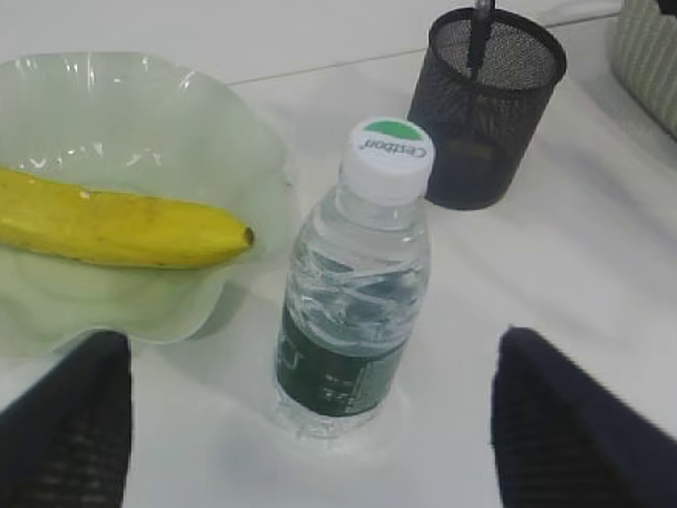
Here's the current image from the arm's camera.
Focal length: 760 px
The camera sees the bottle at pixel (x=357, y=300) at a depth of 304 mm.
The camera sees the spot at pixel (x=264, y=159) at a depth of 444 mm.
The camera sees the spot at pixel (x=633, y=44) at a depth of 596 mm.
The camera sees the spot at pixel (x=304, y=91) at a depth of 563 mm.
The camera sees the spot at pixel (x=398, y=318) at a depth of 317 mm.
The camera sees the spot at pixel (x=603, y=77) at a depth of 635 mm.
Going straight from the bottle at pixel (x=357, y=300) to the spot at pixel (x=633, y=44) covers 410 mm.
The spot at pixel (x=377, y=260) lies at roughly 294 mm from the camera.
